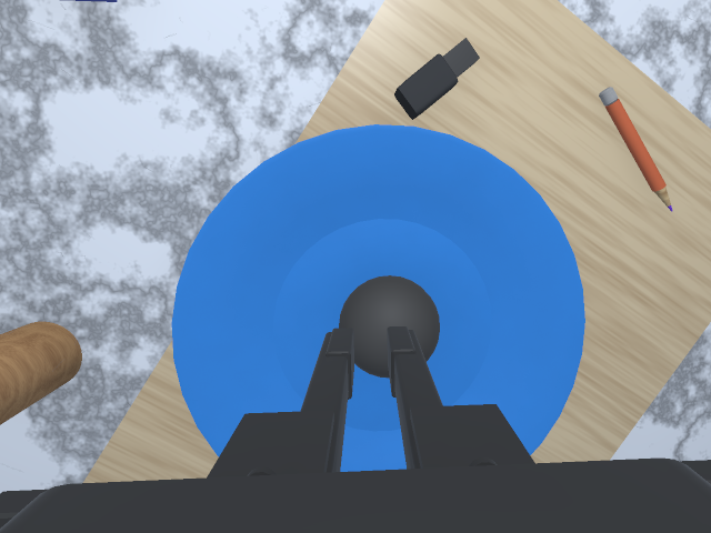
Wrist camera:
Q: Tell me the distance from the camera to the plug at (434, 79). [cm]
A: 22.4
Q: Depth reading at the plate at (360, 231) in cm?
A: 25.0
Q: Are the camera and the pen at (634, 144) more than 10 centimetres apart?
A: Yes
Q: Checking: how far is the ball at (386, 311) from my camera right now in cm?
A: 20.4
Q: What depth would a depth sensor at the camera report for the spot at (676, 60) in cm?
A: 24.4
